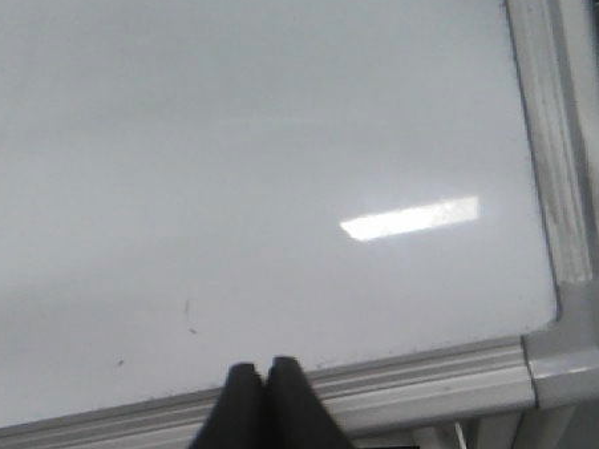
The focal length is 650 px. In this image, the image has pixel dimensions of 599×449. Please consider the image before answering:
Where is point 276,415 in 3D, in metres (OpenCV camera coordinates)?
(-0.003, 0.027, 0.092)

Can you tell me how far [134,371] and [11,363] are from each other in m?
0.036

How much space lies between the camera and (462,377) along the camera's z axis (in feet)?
0.580

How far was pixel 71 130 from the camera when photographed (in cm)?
17.9

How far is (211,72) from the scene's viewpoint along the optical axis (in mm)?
178

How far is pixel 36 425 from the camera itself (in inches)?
7.16

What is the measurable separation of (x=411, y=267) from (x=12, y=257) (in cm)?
11.2

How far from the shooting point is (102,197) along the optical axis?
18.0 cm

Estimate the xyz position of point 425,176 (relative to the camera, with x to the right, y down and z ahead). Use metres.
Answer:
(0.034, -0.013, 0.178)

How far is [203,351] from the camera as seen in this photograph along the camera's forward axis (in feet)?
0.593

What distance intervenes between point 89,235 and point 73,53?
50mm

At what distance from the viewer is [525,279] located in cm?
17.8

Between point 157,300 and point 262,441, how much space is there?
100 millimetres

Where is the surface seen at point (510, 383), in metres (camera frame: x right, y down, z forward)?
(0.056, 0.042, 0.176)

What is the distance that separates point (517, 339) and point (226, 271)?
0.081 metres

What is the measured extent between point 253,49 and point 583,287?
10.8cm

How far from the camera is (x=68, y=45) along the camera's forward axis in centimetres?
17.8

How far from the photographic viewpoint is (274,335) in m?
0.180
